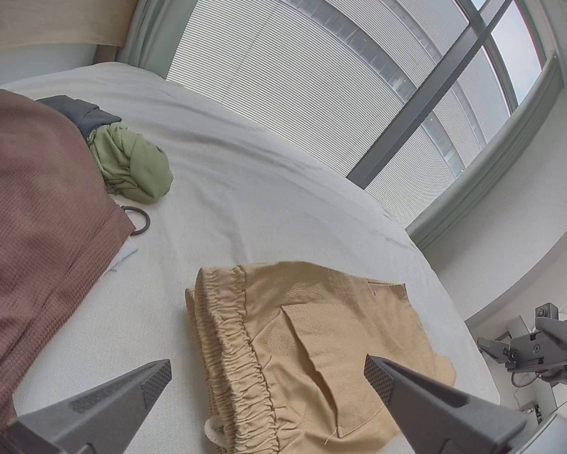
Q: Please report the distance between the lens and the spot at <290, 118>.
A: 118.4 cm
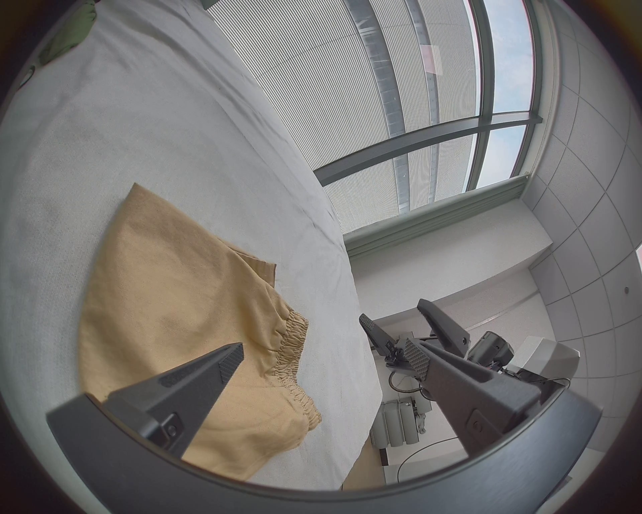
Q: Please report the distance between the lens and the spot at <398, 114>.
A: 98.1 cm
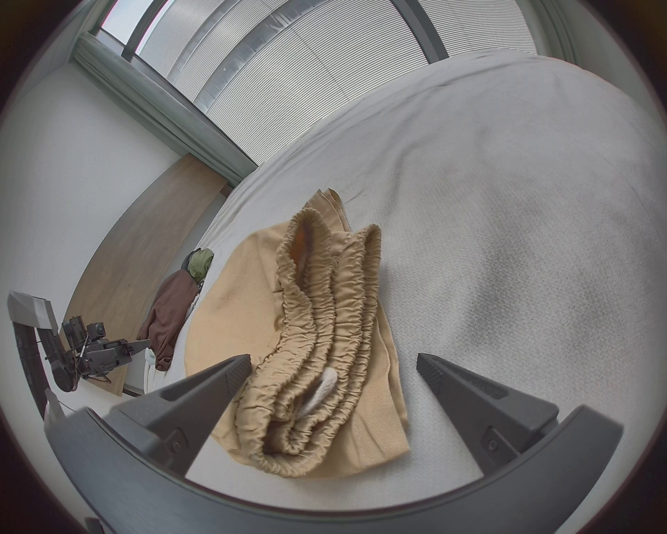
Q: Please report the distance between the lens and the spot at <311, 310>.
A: 10.6 cm
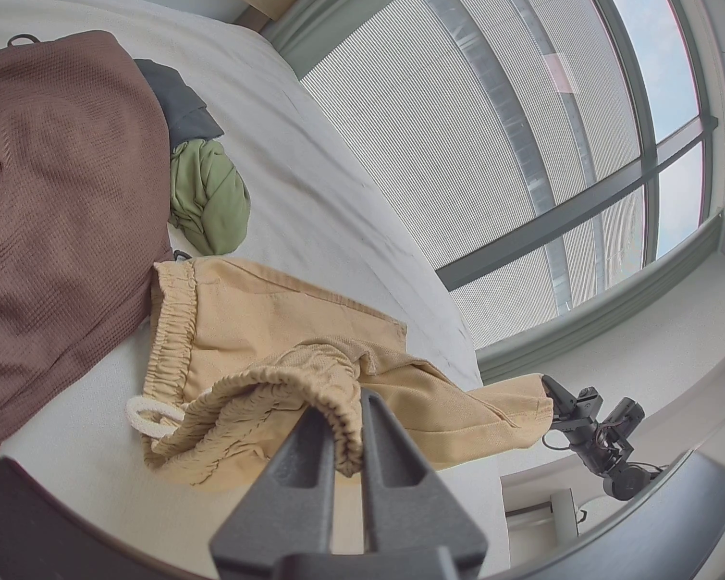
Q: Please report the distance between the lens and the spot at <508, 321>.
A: 166.7 cm
